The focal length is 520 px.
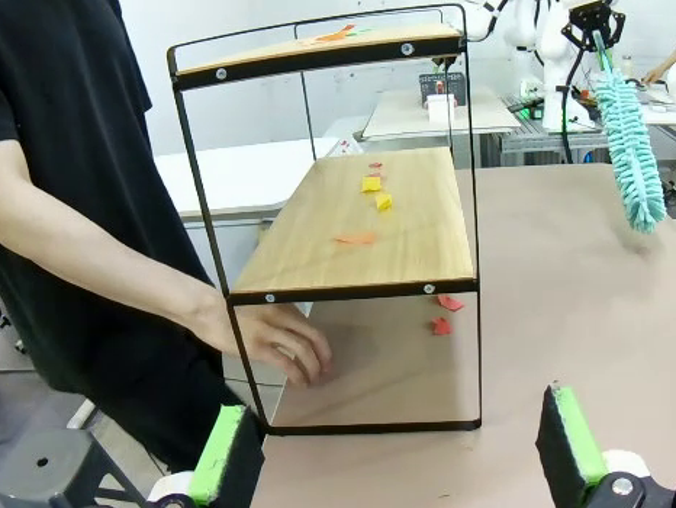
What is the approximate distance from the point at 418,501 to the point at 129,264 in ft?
1.142

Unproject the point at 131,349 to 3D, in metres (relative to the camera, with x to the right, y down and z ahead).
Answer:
(-0.269, 0.121, 0.635)

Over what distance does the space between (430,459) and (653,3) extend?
3.694m

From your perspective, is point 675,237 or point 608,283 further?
point 675,237

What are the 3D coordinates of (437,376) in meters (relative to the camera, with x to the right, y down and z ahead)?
(0.104, 0.129, 0.532)

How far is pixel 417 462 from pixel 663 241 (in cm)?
56.1

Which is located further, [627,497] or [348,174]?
[348,174]

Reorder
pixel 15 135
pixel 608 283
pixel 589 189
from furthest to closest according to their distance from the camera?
pixel 589 189 → pixel 608 283 → pixel 15 135

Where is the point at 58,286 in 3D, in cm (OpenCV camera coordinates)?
(-32.4, 3.6, 54.8)

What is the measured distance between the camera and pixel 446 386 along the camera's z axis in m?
0.514

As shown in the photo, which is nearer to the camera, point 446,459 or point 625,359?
point 446,459

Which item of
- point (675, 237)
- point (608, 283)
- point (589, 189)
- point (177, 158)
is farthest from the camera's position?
point (177, 158)

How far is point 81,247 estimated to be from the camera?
0.473 metres

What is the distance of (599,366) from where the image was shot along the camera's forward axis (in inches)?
19.39

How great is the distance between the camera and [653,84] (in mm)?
2331

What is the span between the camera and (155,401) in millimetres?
679

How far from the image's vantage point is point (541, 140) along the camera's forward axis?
1919 millimetres

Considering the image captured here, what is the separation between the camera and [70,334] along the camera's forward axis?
571 mm

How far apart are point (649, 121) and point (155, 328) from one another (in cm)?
189.7

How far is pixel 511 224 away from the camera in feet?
2.774

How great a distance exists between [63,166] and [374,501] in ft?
1.547

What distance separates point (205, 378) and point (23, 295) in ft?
1.045

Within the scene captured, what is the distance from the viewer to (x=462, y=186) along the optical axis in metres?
1.035
